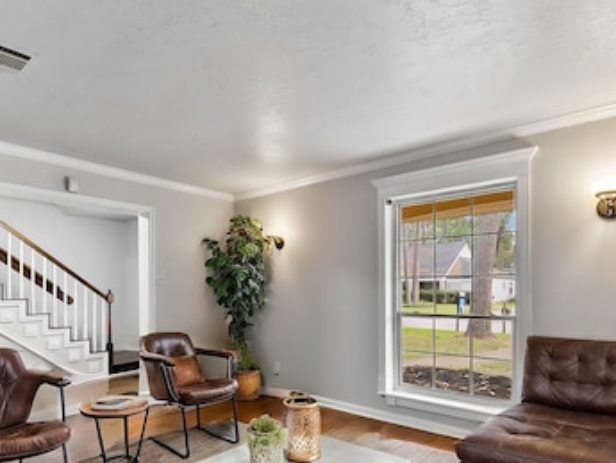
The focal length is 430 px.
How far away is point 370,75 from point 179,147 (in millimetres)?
1868

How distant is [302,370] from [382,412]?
103 centimetres

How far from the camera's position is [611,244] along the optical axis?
306 centimetres

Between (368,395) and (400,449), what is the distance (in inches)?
36.2

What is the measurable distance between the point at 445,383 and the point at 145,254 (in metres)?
3.31

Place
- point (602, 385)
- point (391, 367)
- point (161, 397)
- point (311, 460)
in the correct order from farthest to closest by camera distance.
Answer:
1. point (391, 367)
2. point (161, 397)
3. point (602, 385)
4. point (311, 460)

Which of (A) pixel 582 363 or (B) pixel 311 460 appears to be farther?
(A) pixel 582 363

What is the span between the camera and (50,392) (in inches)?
182

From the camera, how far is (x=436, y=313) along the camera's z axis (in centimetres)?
391

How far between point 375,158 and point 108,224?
5022 mm

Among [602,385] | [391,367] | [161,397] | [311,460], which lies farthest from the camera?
[391,367]

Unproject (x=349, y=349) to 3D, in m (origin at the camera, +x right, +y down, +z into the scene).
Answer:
(0.41, 1.22, 4.30)

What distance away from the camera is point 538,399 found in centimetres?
280

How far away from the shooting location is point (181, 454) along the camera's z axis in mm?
3008

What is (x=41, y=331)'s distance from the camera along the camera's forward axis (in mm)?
5157

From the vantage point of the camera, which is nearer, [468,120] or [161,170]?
[468,120]

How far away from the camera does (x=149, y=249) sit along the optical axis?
4659 millimetres

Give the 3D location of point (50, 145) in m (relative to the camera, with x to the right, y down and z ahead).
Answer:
(-2.21, -0.70, 3.77)

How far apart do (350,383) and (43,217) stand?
522 centimetres

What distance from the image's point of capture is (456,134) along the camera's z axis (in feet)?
12.0

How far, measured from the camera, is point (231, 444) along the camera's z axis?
3.26 m

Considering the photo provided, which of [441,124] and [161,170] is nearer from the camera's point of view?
[441,124]

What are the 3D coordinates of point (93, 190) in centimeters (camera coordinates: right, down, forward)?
(-210, -37, 425)
